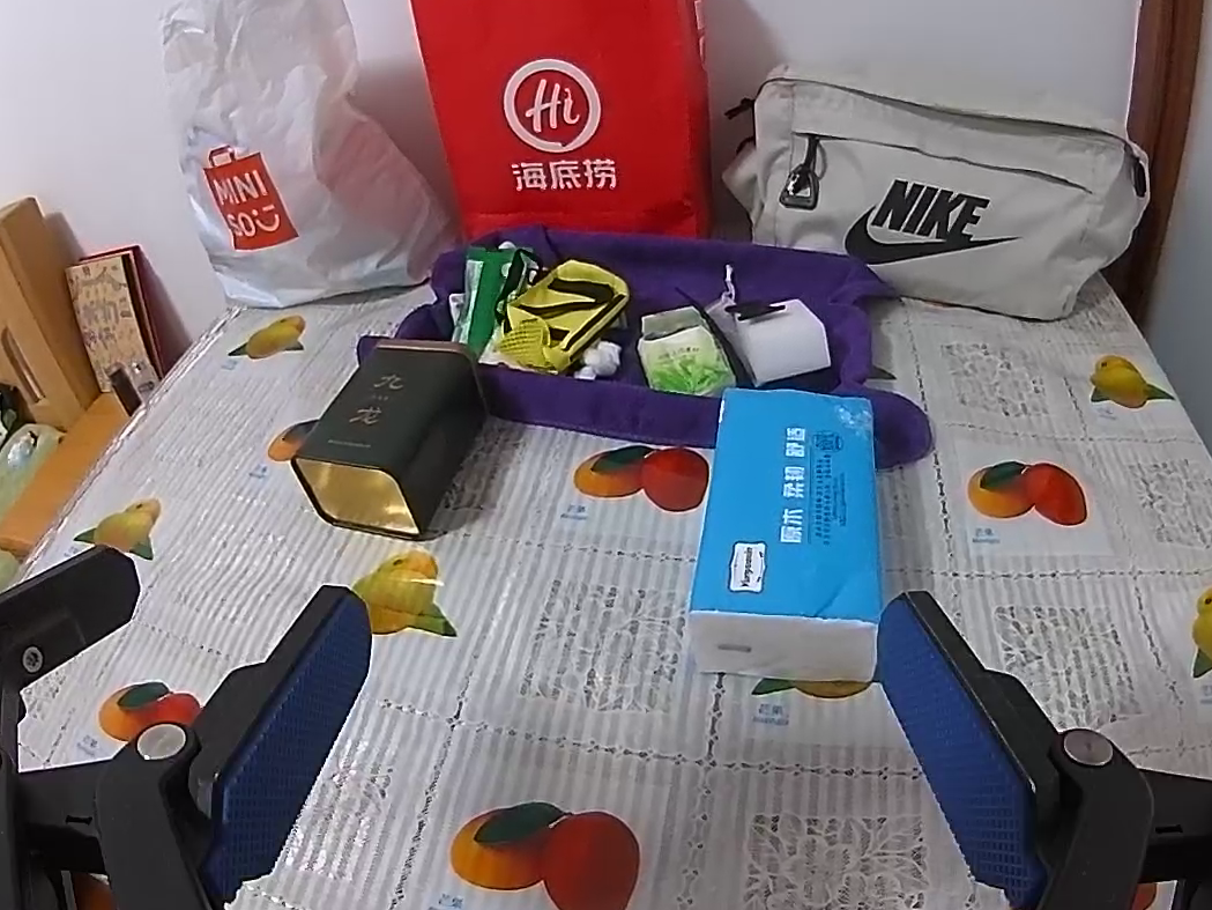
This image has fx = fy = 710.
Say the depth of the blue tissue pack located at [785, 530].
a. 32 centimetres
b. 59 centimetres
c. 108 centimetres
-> a
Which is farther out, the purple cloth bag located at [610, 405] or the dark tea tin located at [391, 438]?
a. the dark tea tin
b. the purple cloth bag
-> b
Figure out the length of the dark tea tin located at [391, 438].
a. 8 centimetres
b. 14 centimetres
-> b
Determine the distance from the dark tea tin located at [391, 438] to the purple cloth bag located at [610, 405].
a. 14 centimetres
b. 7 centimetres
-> a
